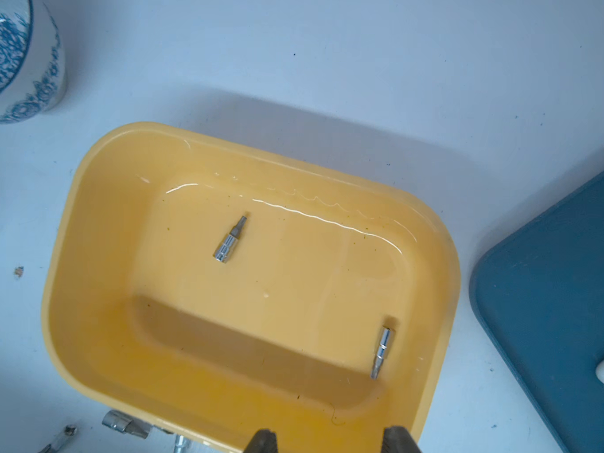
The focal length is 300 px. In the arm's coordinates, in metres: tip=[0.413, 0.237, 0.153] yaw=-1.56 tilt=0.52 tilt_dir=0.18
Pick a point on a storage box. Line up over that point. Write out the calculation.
Storage box: at (81, 313)
Spot straight below the gripper: (324, 345)
Error right in the picture ≈ -0.181 m
Error up in the picture ≈ 0.024 m
Picture right, in the arm's axes = (cos(yaw), sin(yaw)) = (cos(-1.56), sin(-1.56)) = (0.011, -1.000)
Picture up, in the arm's axes = (-sin(yaw), cos(yaw)) = (1.000, 0.011)
Move = error right * picture right + error up * picture up = -0.181 * (0.011, -1.000) + 0.024 * (1.000, 0.011) = (0.022, 0.181) m
New position = tip + move = (0.413, 0.237) + (0.022, 0.181) = (0.435, 0.418) m
Distance to move = sqrt(0.022^2 + 0.181^2) = 0.182 m
Already lined up (within 0.02 m)? 0.182 >= 0.02, so no
